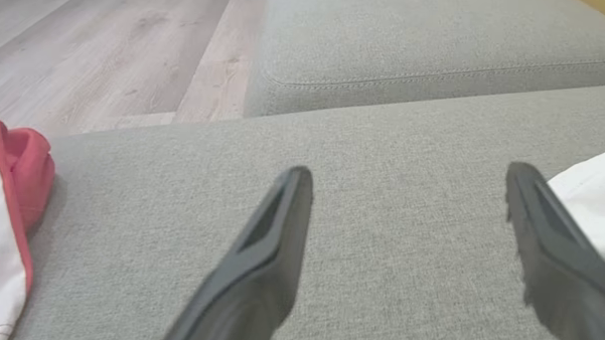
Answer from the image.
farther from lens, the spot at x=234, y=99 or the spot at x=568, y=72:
The spot at x=234, y=99
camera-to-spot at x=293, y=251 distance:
0.09 m
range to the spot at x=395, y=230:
0.28 m
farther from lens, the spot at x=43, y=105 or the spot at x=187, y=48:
The spot at x=187, y=48
